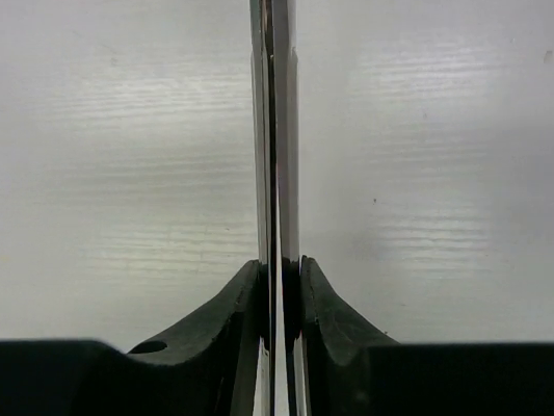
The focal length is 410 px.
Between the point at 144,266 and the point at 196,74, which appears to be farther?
the point at 144,266

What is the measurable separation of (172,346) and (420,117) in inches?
6.44

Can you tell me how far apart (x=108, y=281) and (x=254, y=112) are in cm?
12.2

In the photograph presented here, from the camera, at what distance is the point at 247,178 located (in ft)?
0.686

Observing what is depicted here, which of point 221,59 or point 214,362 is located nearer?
point 214,362

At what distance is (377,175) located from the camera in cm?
20.2

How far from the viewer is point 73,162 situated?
218mm

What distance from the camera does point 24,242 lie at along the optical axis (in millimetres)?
230

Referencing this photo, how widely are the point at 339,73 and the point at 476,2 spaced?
6.9 cm

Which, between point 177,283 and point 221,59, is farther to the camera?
point 177,283

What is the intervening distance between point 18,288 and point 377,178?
0.208 meters

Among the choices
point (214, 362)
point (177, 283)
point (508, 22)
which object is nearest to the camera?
point (214, 362)

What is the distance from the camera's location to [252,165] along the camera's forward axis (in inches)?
8.18

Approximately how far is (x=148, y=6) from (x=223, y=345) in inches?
7.07

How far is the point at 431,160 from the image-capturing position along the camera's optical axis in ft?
0.648

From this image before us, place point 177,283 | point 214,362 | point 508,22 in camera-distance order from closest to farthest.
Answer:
point 214,362 → point 508,22 → point 177,283

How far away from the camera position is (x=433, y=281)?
209 mm

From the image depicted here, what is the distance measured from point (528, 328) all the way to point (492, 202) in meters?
0.072

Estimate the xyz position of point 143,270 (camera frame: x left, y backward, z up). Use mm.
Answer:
(72, -226, -34)

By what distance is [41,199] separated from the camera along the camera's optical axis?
8.80 inches

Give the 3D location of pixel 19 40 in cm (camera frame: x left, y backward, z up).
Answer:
(12.7, -20.8, 8.3)

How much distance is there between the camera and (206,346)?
0.240 feet

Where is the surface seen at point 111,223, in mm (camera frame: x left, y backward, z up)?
(88, -222, -8)
